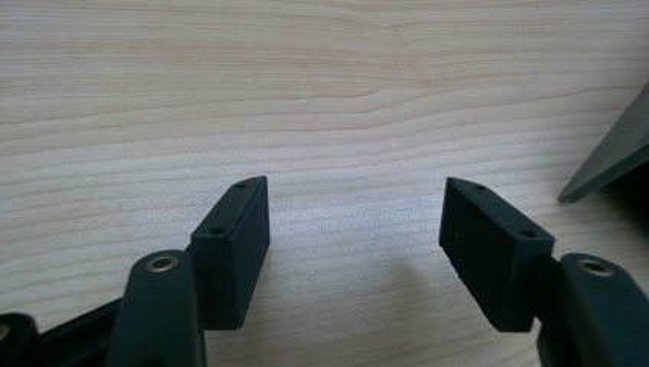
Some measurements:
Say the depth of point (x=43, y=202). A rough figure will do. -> Around 4 inches.
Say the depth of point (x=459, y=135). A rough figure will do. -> Around 6 inches.
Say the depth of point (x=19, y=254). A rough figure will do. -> Around 4 inches.
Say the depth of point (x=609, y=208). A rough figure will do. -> Around 5 inches.
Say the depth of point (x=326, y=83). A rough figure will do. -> Around 6 inches.
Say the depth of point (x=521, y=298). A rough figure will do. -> Around 3 inches.
